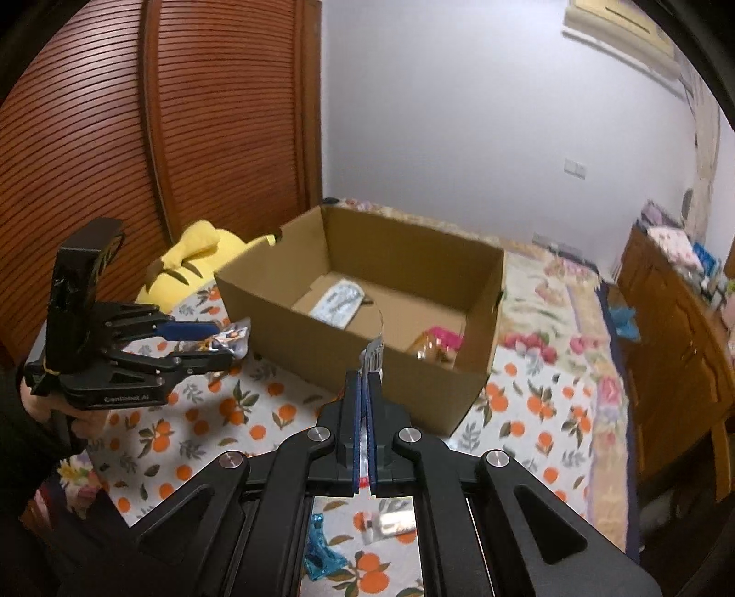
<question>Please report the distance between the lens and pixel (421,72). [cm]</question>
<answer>141.5</answer>
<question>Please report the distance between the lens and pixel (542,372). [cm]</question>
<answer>34.0</answer>
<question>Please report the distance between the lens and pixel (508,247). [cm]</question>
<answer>118.2</answer>
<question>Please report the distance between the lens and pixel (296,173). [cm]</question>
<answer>120.0</answer>
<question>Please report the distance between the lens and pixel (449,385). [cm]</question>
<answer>21.6</answer>
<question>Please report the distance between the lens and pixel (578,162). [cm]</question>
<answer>128.1</answer>
